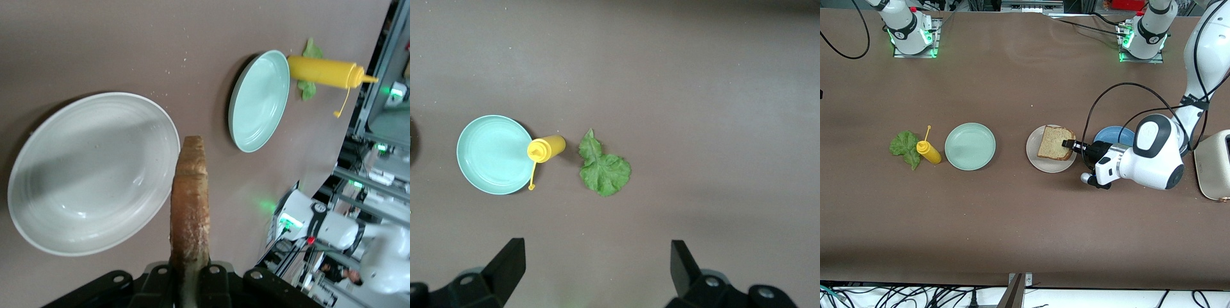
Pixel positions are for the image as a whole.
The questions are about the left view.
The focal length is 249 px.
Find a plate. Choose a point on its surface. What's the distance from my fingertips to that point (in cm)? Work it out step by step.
Where the fingertips would meet: at (191, 250), depth ≈ 16.4 cm
Plate: at (70, 192), depth ≈ 26.5 cm
Ahead = object depth - fingertip depth = 26.5 - 16.4 = 10.1 cm
Right of the fingertips ≈ -13.6 cm
Down from the fingertips ≈ -2.4 cm
Straight-line distance = √(ahead² + right² + down²) = √(10.1² + (-13.6)² + (-2.4)²) = 17.1 cm
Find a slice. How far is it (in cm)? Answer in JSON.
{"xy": [189, 206], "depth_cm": 11.6}
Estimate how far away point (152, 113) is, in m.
0.307
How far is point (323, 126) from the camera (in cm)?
96.4
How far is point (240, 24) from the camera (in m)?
0.391
